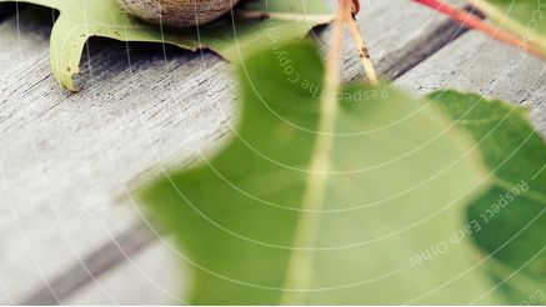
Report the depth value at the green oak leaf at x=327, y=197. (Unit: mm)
It's 166 millimeters away.

